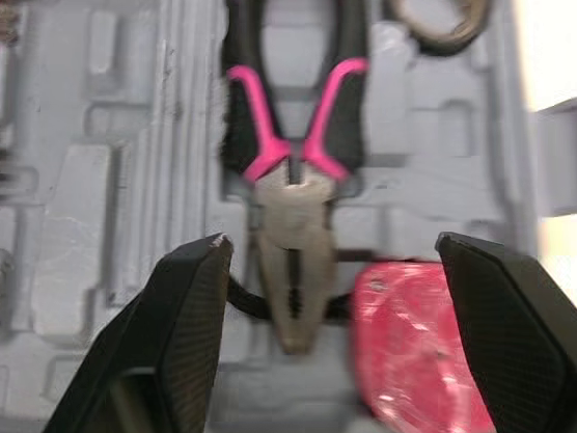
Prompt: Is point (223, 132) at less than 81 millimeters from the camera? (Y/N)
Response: N

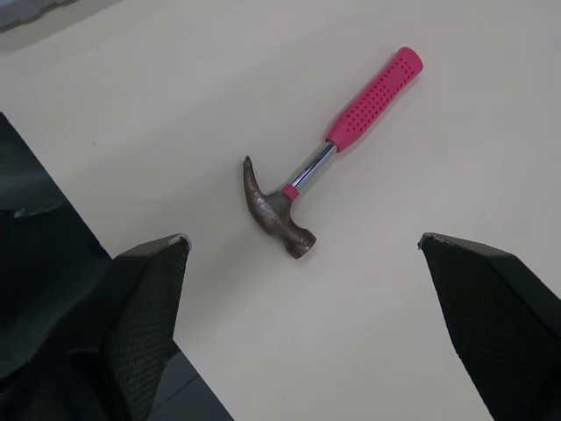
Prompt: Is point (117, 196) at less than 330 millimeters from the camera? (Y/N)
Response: Y

